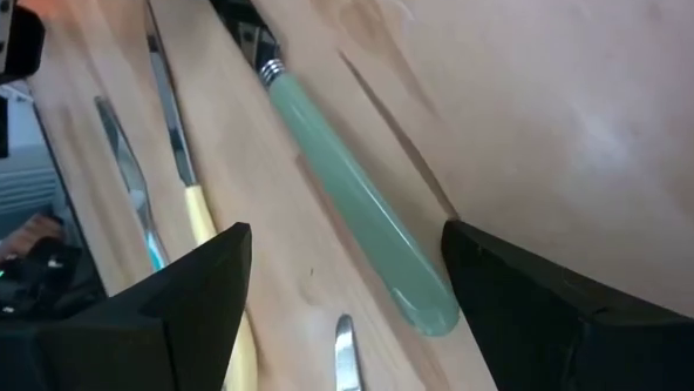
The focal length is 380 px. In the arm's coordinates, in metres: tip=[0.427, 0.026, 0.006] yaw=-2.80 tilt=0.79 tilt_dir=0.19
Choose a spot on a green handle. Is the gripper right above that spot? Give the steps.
Green handle: pixel (348, 204)
Where the gripper would land: (358, 241)
Error right in the picture: about -0.004 m
Error up in the picture: about 0.010 m
Picture right, in the arm's axes = (cos(yaw), sin(yaw)) = (cos(-2.80), sin(-2.80)) = (-0.942, -0.335)
Picture up, in the arm's axes = (-sin(yaw), cos(yaw)) = (0.335, -0.942)
Move = error right * picture right + error up * picture up = -0.004 * (-0.942, -0.335) + 0.010 * (0.335, -0.942) = (0.007, -0.008) m
Goal = tip + move = (0.427, 0.026) + (0.007, -0.008) = (0.434, 0.018) m
Length of the move = sqrt(0.007^2 + (-0.008)^2) = 0.011 m
Lined up (within 0.02 m)? 0.011 < 0.02, so yes
